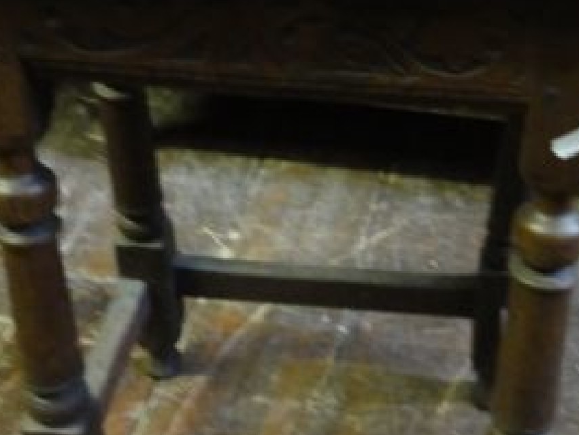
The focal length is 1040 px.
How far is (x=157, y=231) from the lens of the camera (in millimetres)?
1324

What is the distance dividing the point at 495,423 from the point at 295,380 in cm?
48

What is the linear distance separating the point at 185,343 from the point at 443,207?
56 centimetres

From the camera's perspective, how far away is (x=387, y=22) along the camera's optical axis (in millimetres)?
799

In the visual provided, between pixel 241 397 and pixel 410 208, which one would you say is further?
pixel 410 208

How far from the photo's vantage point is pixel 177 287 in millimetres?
1373

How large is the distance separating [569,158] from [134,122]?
24.5 inches

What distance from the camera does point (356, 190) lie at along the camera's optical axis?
1854 mm

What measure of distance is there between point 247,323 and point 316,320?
0.10m

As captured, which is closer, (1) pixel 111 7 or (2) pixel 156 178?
(1) pixel 111 7

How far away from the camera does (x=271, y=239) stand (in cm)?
173

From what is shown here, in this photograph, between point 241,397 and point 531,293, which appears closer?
point 531,293

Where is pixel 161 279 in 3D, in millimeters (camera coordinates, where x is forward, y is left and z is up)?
(1353, 163, -80)

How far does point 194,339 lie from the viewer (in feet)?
4.90

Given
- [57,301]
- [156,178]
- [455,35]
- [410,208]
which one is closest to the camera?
[455,35]

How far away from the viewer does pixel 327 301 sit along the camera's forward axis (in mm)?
1340

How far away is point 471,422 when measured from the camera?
4.39 ft

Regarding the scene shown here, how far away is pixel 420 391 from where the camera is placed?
1.39 meters

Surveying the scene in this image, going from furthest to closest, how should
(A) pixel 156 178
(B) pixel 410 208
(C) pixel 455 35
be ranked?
(B) pixel 410 208 → (A) pixel 156 178 → (C) pixel 455 35

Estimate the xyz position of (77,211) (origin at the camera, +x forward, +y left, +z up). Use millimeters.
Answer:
(1794, 355, 10)

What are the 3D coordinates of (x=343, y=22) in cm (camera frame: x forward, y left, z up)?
(81, -4, 15)

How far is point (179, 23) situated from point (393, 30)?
0.55ft

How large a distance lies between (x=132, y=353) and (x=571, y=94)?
792mm
